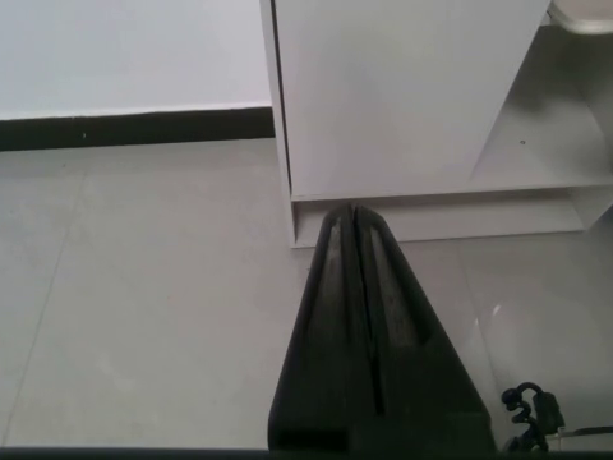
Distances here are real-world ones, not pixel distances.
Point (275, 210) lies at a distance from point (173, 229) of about 0.161 metres.
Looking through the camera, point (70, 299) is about 0.596 metres away.
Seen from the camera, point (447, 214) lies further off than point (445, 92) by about 0.237 metres.
